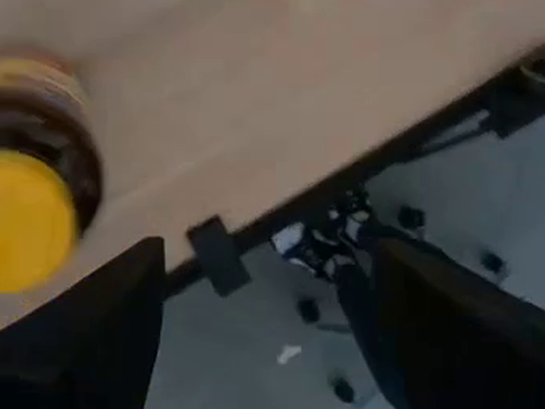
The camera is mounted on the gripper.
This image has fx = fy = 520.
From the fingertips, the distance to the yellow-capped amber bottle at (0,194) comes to ten centimetres.
